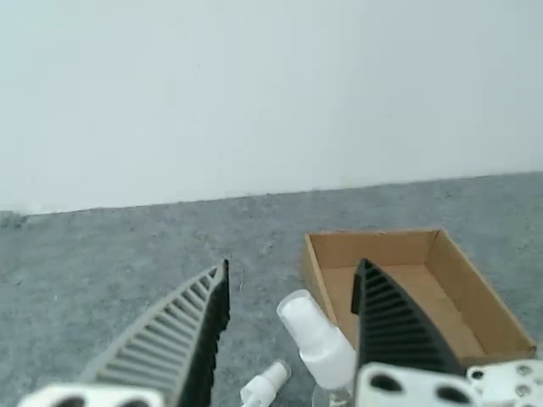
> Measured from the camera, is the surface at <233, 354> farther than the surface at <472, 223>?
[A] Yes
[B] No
[B] No
